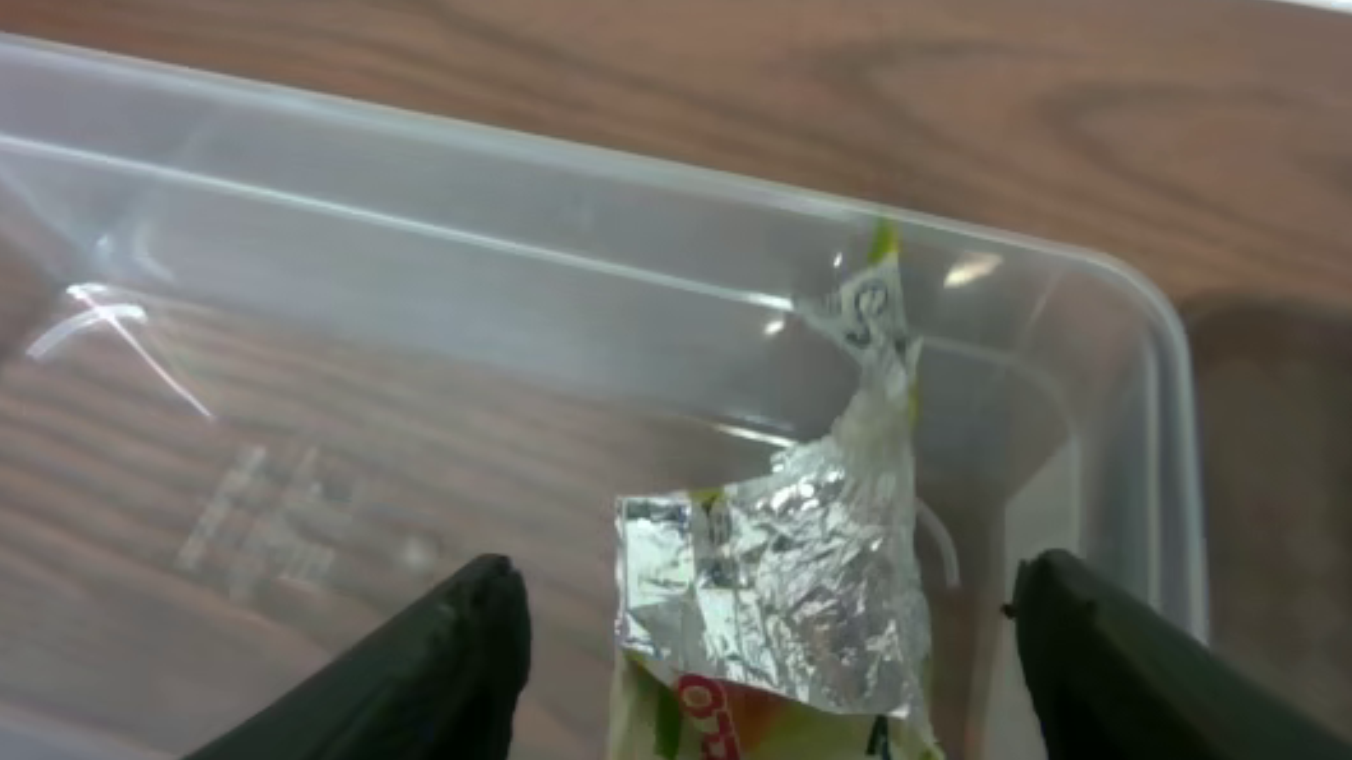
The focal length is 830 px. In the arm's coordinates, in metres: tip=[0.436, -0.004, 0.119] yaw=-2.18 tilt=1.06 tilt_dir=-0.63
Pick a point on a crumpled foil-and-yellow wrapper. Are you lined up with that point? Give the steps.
Crumpled foil-and-yellow wrapper: pixel (786, 534)
Spot straight below the gripper: (745, 680)
Offset right in the image: about 0.006 m
Offset up in the image: about 0.024 m
Image right, in the arm's axes = (cos(yaw), sin(yaw)) = (cos(-2.18), sin(-2.18)) = (-0.572, -0.820)
Image up, in the arm's axes = (-sin(yaw), cos(yaw)) = (0.820, -0.572)
Move = offset right * image right + offset up * image up = 0.006 * (-0.572, -0.820) + 0.024 * (0.820, -0.572) = (0.016, -0.019) m
New position = tip + move = (0.436, -0.004) + (0.016, -0.019) = (0.452, -0.023) m
Length of the move = sqrt(0.016^2 + (-0.019)^2) = 0.025 m
Lined up (within 0.02 m)? 0.025 >= 0.02, so no
